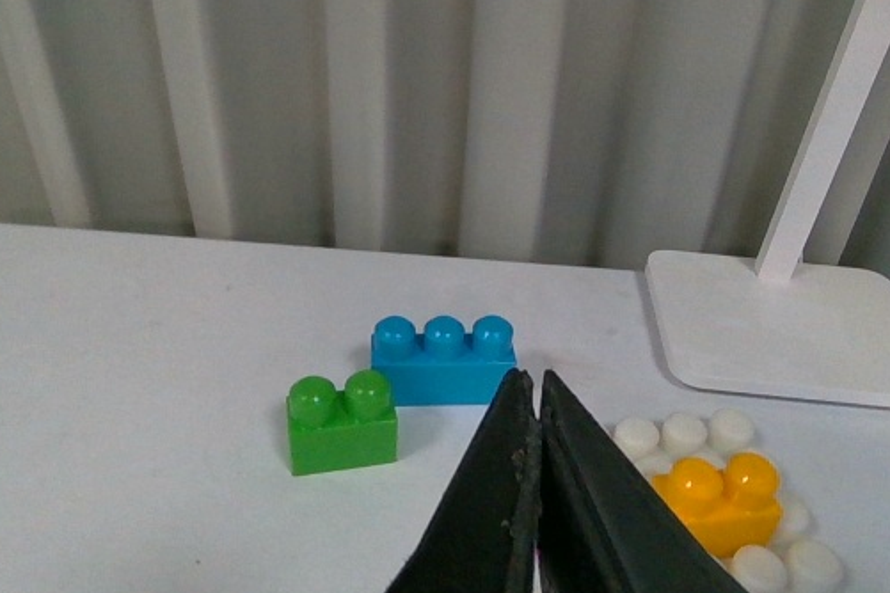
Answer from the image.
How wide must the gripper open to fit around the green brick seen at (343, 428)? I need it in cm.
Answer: Measured across, the green brick seen at (343, 428) comes to 6.2 cm.
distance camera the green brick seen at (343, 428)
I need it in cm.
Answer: Seen from the camera, the green brick seen at (343, 428) lies at a depth of 41.7 cm.
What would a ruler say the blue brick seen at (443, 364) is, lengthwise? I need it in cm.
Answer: End to end, the blue brick seen at (443, 364) spans about 9.6 cm.
